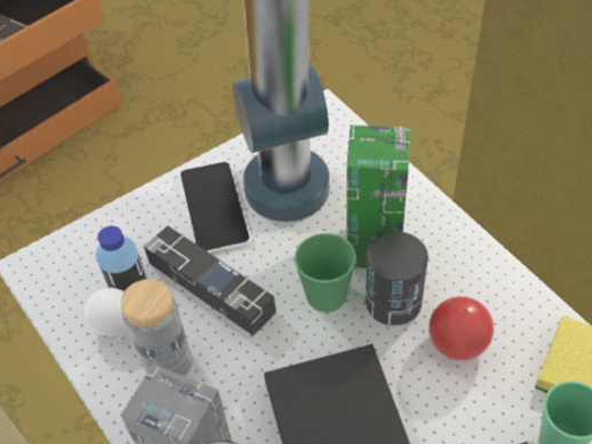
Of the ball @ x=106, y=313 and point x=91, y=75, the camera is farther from point x=91, y=75.
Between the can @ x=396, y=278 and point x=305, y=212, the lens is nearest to the can @ x=396, y=278.
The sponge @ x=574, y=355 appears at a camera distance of 38.4 inches.
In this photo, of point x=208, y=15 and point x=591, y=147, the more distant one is point x=208, y=15.
